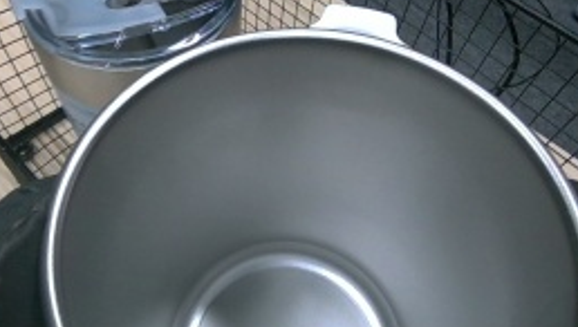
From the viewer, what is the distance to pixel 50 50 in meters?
0.168

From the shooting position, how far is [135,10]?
0.597ft

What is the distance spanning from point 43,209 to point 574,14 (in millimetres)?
1720

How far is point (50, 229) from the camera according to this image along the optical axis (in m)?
0.069

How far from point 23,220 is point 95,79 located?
120 millimetres

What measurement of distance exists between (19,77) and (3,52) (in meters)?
0.036

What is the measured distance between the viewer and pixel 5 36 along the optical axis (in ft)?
1.280

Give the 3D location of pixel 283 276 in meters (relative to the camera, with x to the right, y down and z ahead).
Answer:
(-0.001, 0.027, 0.115)

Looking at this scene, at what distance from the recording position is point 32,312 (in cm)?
6.8

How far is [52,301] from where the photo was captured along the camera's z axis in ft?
0.218

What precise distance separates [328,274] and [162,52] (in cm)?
10.1

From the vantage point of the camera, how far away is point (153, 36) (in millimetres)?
176

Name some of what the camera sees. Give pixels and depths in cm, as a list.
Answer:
- empty steel cup [314,263]: 11.7 cm

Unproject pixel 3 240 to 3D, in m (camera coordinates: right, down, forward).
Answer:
(-0.037, 0.010, 0.061)

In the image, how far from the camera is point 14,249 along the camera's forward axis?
6.2 cm
